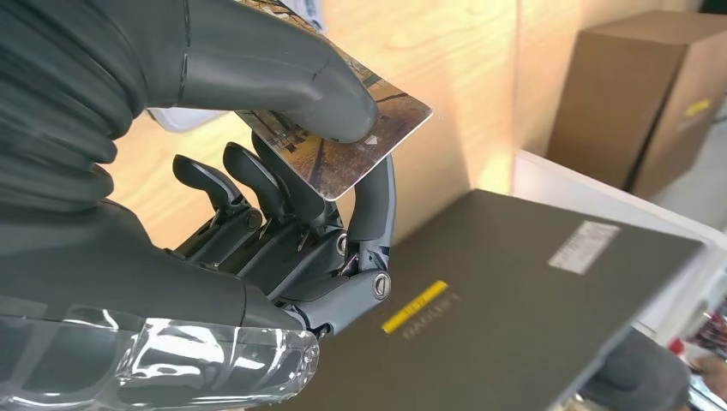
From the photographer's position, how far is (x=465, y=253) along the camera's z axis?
36.7 cm

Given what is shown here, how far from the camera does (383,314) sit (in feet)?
1.136

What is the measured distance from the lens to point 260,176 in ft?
0.511

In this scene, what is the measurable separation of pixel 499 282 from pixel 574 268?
58 mm

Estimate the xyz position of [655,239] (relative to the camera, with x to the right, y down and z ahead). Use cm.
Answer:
(20.5, 2.0, 25.5)

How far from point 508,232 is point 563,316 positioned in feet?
0.394

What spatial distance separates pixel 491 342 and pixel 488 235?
0.133 meters

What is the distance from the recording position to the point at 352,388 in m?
0.290

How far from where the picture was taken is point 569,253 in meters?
0.290

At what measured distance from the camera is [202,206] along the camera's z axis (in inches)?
11.41

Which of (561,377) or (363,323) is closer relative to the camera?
(561,377)

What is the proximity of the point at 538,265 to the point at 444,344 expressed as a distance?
0.327ft

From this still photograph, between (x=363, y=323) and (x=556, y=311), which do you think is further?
(x=363, y=323)

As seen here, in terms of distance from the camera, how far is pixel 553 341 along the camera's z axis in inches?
9.37

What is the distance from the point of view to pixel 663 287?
0.229m

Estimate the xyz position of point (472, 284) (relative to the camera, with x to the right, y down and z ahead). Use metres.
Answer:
(0.097, 0.065, 0.322)
